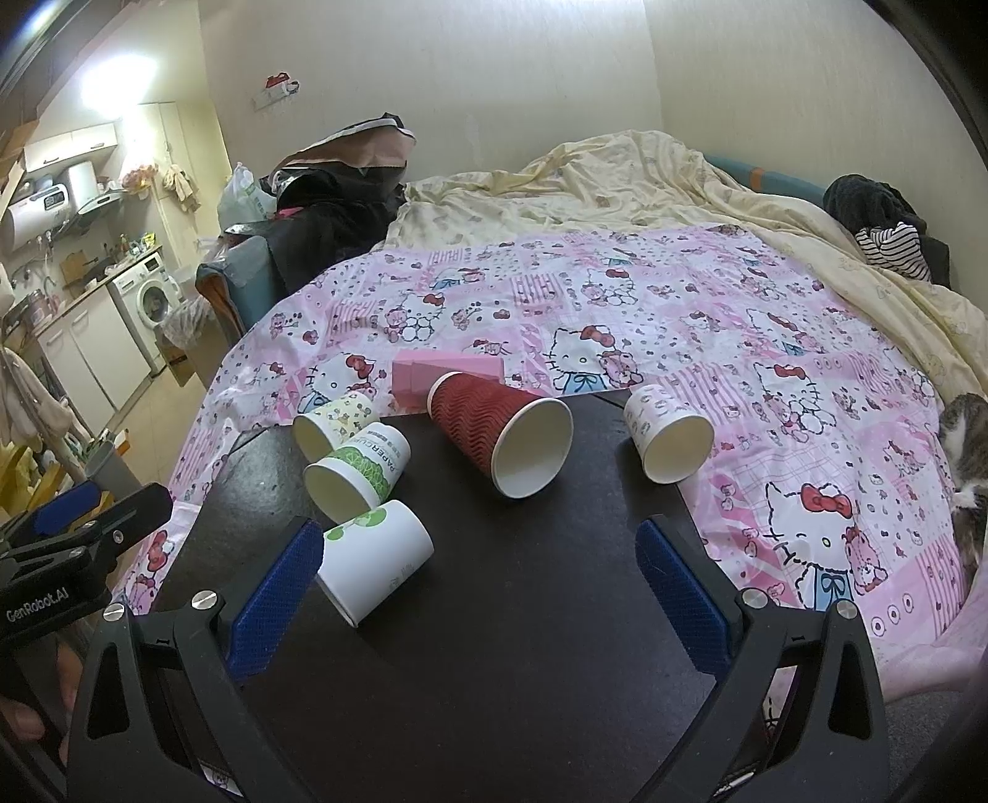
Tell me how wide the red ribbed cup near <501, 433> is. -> Around 2.9 inches across.
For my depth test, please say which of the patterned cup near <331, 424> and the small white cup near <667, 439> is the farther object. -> That's the patterned cup.
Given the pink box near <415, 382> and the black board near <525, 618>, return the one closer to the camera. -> I'd say the black board.
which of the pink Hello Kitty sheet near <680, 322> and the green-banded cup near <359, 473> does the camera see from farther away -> That's the pink Hello Kitty sheet.
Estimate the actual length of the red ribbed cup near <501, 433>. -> around 5.0 inches
